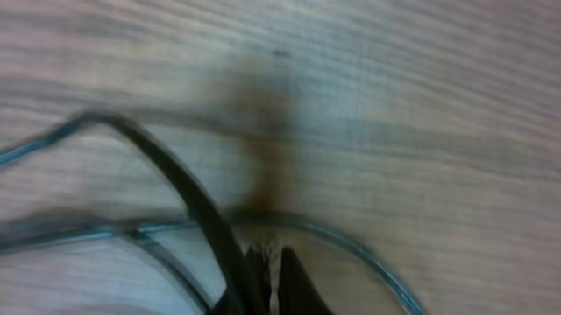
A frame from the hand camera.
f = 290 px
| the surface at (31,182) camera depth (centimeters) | 10.3 |
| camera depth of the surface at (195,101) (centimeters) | 10.4 |
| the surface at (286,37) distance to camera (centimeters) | 10.4 |
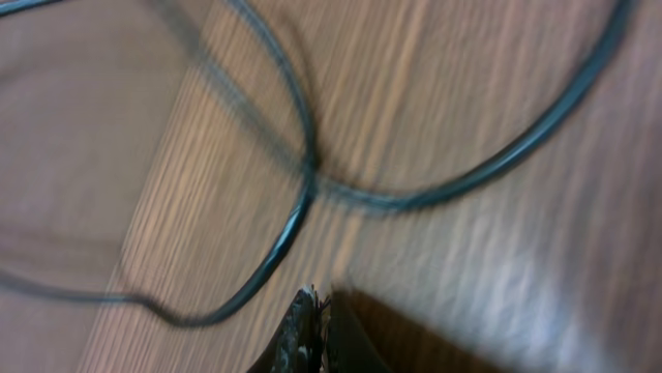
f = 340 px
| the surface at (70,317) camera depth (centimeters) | 19.8 |
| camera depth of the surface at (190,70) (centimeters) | 21.8 |
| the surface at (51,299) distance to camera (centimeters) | 19.1 |
